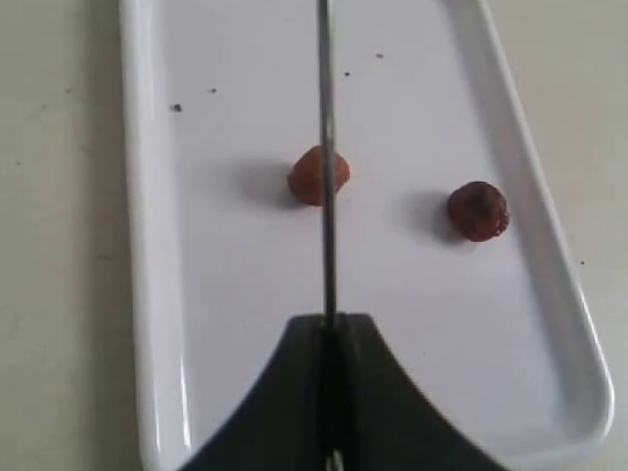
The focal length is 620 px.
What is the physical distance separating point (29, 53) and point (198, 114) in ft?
0.241

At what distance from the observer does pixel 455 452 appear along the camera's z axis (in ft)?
0.241

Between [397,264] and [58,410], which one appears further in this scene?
[397,264]

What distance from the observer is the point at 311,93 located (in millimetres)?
291

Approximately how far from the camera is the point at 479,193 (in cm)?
27.3

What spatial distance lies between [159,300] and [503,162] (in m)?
0.182

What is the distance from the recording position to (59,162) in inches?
9.66

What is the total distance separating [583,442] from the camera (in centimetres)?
26.0

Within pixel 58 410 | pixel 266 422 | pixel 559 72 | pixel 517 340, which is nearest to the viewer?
pixel 266 422

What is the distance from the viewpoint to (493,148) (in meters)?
0.312

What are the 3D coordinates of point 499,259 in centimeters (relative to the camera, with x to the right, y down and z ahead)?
(8.6, 1.1, 28.8)

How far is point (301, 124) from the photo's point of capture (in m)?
0.283

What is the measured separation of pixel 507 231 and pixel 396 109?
3.13 inches

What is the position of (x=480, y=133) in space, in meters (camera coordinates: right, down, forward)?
(0.085, -0.052, 0.313)

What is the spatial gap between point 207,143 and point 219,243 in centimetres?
4.6

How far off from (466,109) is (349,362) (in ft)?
0.808

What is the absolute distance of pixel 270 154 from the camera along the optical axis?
0.894ft

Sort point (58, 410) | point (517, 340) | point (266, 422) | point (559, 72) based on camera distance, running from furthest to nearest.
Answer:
point (559, 72), point (517, 340), point (58, 410), point (266, 422)

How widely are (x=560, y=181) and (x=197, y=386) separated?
210 mm

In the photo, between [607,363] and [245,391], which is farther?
[607,363]

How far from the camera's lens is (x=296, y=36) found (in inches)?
11.86

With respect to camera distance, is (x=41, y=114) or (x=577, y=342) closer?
(x=41, y=114)

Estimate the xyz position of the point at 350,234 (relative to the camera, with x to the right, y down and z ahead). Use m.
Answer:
(0.016, 0.000, 0.269)
